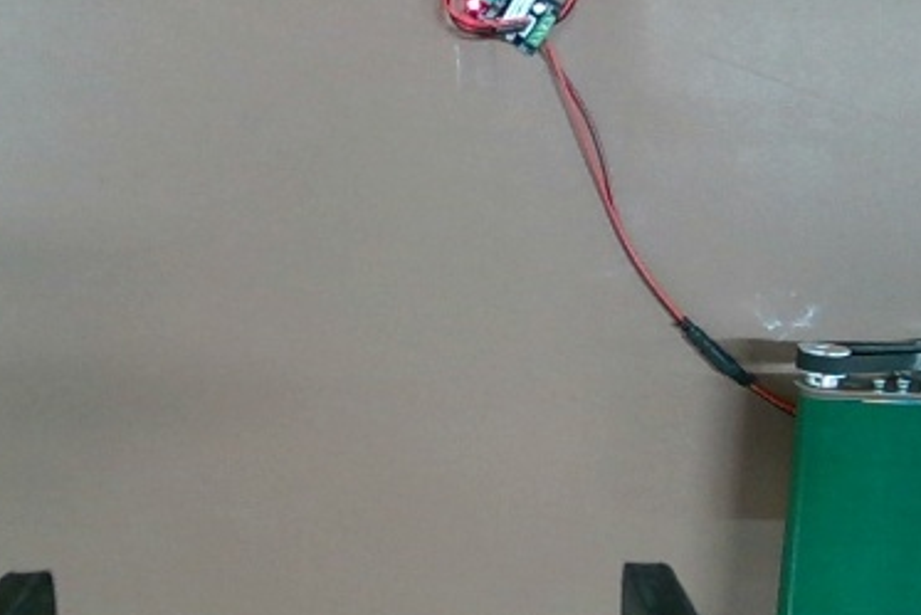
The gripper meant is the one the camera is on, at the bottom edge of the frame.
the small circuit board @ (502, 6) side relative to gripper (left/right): Right.
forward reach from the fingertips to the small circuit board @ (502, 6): 415 mm.
